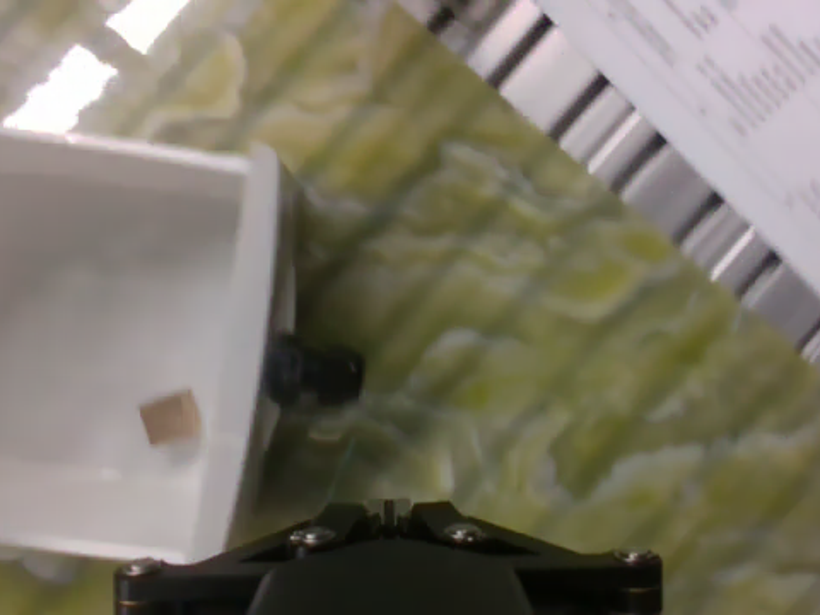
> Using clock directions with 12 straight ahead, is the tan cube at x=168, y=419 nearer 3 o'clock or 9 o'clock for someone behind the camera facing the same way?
9 o'clock
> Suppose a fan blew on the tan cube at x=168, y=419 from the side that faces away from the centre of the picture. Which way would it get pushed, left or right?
right
